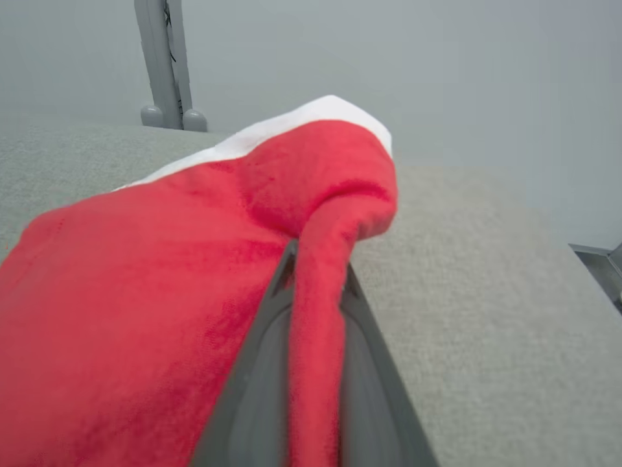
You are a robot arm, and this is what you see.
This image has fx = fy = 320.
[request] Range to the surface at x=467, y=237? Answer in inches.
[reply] 8.6
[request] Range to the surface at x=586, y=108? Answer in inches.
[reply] 19.5
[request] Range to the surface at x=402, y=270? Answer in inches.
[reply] 7.2
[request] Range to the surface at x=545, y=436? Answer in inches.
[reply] 5.2
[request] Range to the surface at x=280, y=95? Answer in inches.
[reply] 19.9
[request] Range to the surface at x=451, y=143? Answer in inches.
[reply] 21.8
